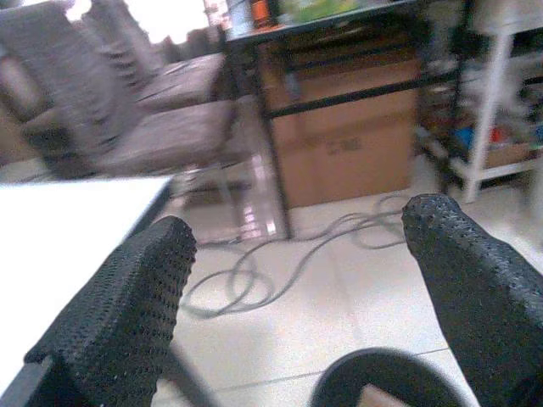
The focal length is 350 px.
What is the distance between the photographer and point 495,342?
2.50 inches

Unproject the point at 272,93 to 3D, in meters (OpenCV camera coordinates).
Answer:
(-0.006, -0.349, 1.093)

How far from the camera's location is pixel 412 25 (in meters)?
1.010

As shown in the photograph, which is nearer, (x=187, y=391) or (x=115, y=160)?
(x=187, y=391)

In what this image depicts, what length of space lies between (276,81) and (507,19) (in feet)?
2.152

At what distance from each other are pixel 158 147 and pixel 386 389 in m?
0.902

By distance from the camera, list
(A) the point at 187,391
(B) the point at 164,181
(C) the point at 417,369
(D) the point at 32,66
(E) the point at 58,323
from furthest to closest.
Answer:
(D) the point at 32,66 → (C) the point at 417,369 → (A) the point at 187,391 → (B) the point at 164,181 → (E) the point at 58,323

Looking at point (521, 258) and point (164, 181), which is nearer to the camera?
point (521, 258)

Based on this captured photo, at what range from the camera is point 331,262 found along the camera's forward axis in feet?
3.686

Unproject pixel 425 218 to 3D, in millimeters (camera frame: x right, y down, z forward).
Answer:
(39, 4, 89)

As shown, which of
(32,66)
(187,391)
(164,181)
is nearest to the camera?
(164,181)

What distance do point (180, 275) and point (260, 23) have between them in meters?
0.921

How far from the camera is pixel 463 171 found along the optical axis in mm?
1213

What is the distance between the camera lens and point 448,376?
2.602 ft

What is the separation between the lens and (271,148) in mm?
1057

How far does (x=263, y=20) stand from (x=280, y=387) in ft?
3.018

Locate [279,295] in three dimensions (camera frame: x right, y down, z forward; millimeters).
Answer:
(15, 282, 1055)

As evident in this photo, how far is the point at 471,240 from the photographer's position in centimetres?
7.4

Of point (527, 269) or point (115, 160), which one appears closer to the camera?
point (527, 269)

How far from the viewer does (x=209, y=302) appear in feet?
3.516

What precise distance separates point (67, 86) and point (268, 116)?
0.641 m

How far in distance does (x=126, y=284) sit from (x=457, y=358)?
0.239 ft

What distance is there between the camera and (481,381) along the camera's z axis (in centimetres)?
6.9
